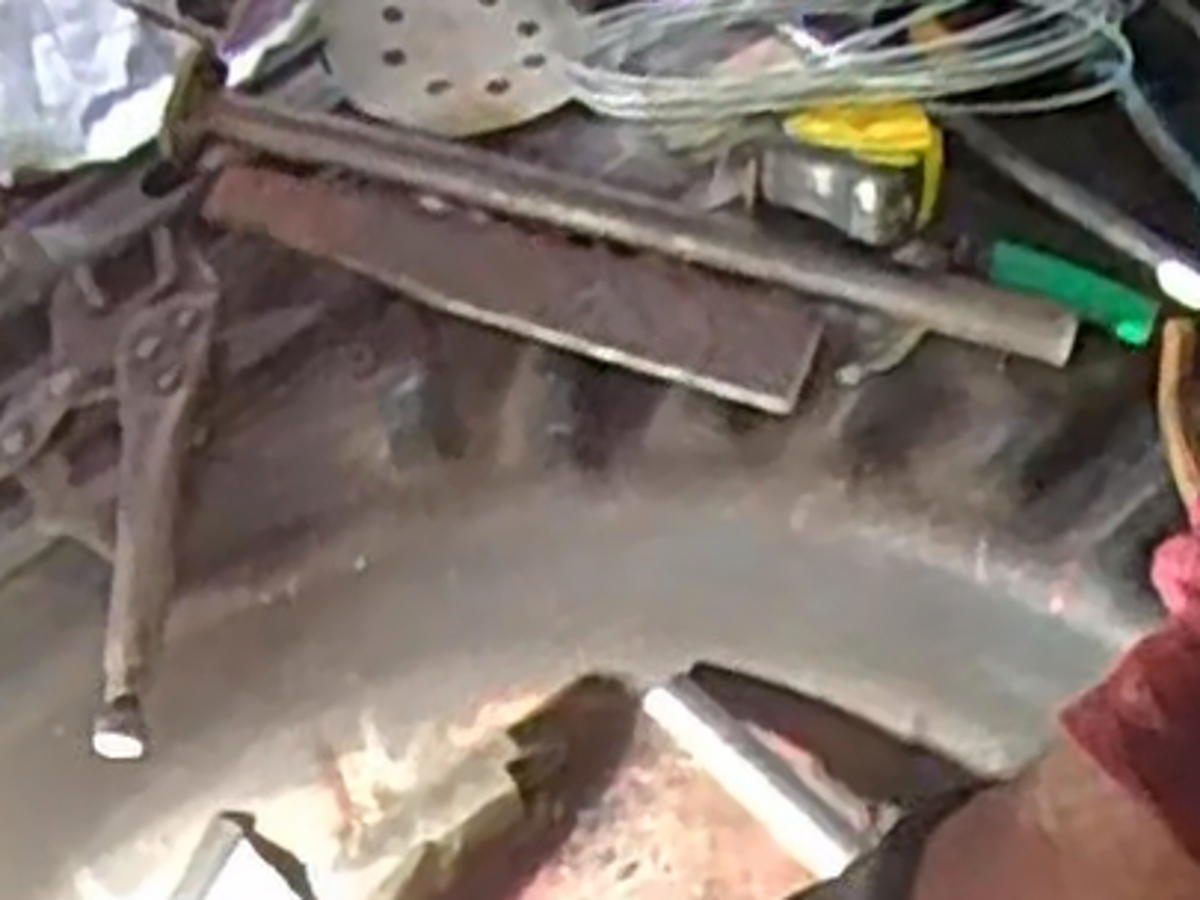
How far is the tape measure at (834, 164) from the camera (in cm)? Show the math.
Endpoints: (758, 172), (945, 172)
Real size ≈ 7.3 cm
Apparent size = 945 − 758 = 187 px
Focal length ≈ 2040 px
Distance from the camera = focal length × real size ÷ apparent size = 2040 × 7.3 ÷ 187 = 79.6 cm
